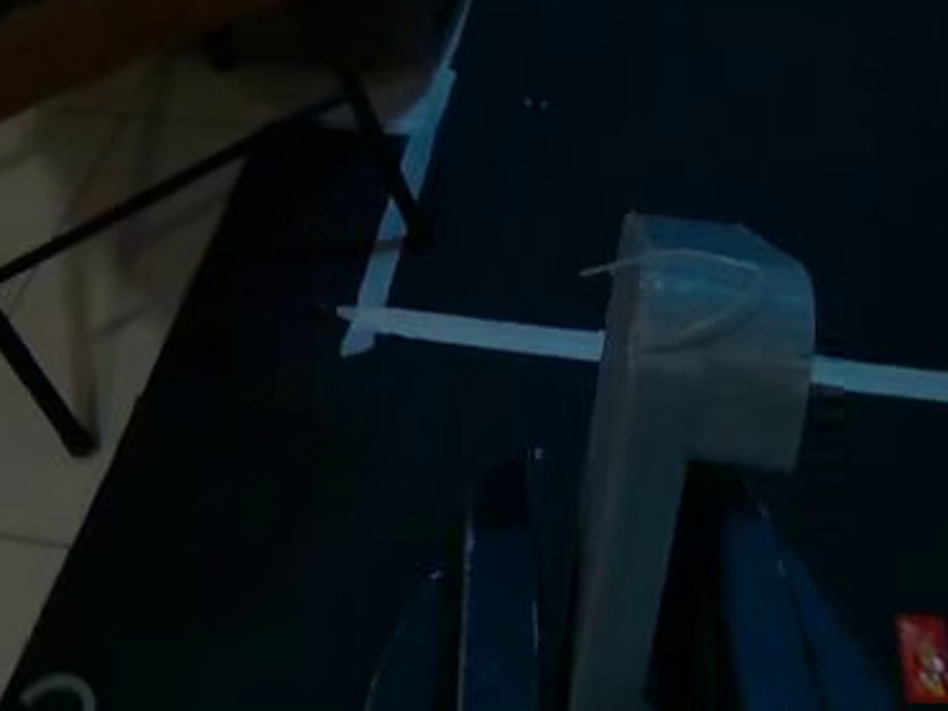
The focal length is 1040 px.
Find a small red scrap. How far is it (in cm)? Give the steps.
Location: (928, 656)
Endpoints: (921, 615), (931, 701)
Size in the image = sqrt((931 - 921)^2 + (701 - 615)^2) = 87 px
Actual size ≈ 6.4 cm
Distance = focal length * actual size / size in the image = 1040 * 6.4 / 87 = 76.5 cm
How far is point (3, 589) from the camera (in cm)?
85.8
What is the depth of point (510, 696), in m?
0.070
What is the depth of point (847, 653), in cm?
7.4
